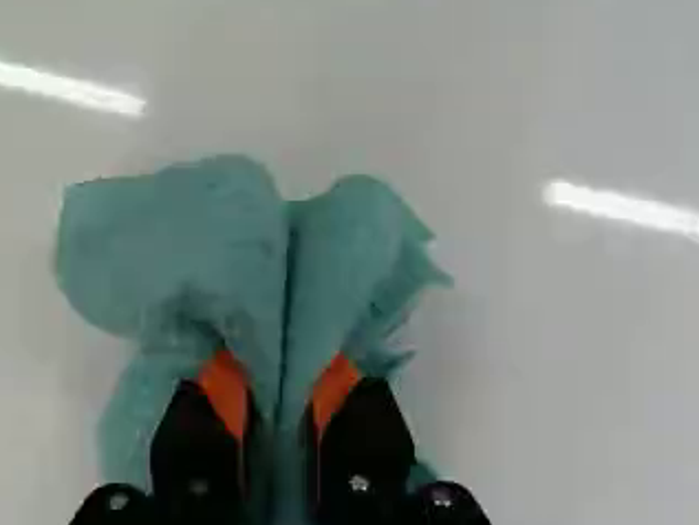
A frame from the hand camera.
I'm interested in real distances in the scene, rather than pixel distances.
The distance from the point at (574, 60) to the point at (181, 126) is 201 millimetres.
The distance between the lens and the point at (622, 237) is 270 millimetres.
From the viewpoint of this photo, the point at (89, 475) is 205 millimetres away.
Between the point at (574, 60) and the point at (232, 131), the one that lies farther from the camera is the point at (574, 60).
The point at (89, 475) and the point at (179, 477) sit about 122 millimetres from each other.
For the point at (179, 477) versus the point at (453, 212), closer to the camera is the point at (179, 477).
